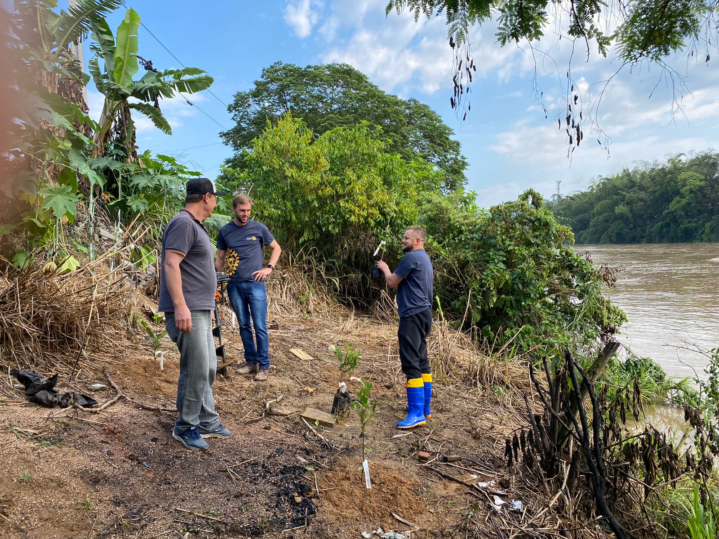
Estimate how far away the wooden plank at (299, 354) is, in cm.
645.7
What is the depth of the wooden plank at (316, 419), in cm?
429.7
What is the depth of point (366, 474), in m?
3.186
